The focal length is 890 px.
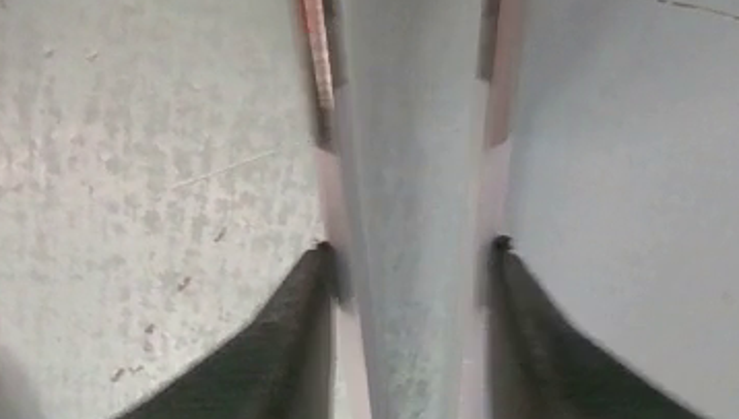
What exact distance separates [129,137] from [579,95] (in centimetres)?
8.1

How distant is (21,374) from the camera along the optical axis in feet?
0.658

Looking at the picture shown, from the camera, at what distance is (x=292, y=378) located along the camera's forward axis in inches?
3.67

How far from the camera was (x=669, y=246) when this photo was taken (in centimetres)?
17.6

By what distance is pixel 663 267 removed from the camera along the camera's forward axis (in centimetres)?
17.9

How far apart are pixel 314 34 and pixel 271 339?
0.063 meters

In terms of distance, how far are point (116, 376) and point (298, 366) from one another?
0.378 ft

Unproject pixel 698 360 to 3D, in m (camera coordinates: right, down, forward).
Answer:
(0.073, 0.033, 0.195)

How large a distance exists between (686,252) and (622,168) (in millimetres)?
26

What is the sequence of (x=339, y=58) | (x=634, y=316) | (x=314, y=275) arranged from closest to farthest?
(x=314, y=275) → (x=339, y=58) → (x=634, y=316)

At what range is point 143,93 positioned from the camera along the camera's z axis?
0.157 metres

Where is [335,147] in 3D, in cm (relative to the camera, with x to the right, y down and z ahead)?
(-0.6, -1.1, 16.3)

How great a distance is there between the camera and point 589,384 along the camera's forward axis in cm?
8.9

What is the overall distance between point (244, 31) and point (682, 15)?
7.4cm

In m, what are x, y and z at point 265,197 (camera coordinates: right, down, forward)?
(-0.019, -0.002, 0.170)

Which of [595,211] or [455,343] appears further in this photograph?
[455,343]

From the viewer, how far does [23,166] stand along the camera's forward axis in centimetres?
16.7

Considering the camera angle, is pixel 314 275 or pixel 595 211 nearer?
pixel 314 275

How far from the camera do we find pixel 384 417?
0.206 meters

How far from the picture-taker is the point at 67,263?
0.593 ft

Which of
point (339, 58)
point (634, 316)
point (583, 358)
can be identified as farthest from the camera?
point (634, 316)

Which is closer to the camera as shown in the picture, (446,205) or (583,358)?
(583,358)
